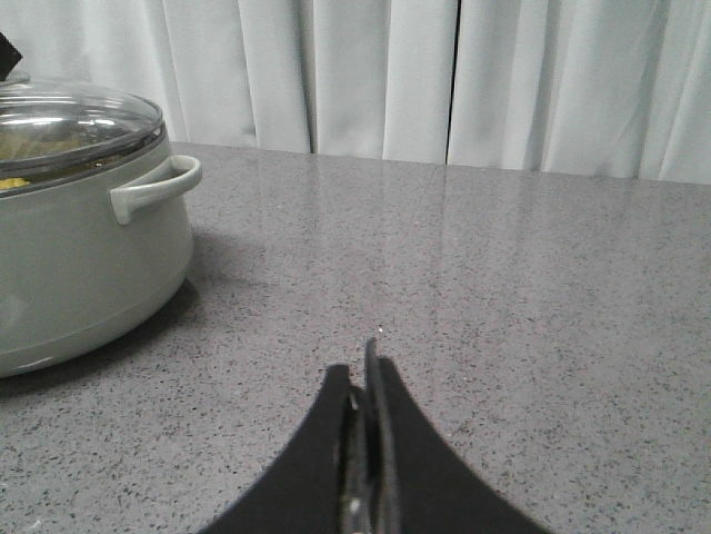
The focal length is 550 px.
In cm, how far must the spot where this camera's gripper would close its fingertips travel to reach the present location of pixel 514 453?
23.1

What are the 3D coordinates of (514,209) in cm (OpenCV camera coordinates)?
(18.4, -5.0, 62.1)

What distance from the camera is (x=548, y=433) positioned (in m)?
0.33

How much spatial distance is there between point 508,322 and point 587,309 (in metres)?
0.07

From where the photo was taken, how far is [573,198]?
2.119ft

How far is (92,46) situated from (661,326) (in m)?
0.83

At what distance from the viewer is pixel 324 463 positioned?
0.251ft

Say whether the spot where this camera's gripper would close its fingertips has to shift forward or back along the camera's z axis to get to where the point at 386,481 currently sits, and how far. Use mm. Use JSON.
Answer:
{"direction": "back", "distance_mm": 42}

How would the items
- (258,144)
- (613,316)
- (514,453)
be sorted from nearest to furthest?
(514,453) → (613,316) → (258,144)

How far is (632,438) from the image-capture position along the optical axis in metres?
0.32

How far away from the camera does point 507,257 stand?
52.0 centimetres

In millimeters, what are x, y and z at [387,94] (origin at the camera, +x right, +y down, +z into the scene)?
(47, -216, 741)

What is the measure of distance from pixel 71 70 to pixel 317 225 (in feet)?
1.78

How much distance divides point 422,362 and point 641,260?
0.26m

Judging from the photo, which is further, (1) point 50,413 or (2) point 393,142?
(2) point 393,142

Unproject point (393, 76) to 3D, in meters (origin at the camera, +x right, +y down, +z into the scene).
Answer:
(0.055, -0.235, 0.725)

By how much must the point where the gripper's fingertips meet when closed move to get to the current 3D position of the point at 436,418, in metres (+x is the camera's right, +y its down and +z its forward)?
(0.048, 0.069, 0.219)

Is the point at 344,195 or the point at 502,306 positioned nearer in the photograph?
the point at 502,306

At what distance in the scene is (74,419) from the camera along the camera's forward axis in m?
0.34

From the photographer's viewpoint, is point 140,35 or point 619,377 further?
point 140,35

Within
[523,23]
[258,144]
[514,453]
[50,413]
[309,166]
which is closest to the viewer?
[514,453]

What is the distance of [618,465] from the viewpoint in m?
0.30

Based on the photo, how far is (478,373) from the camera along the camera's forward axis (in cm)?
37.3

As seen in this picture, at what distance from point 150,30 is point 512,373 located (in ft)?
2.27

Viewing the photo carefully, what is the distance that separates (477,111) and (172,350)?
0.50 metres

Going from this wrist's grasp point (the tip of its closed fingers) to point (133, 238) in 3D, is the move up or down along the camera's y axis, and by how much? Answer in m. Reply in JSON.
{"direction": "up", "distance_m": 0.042}

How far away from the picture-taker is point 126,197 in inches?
13.64
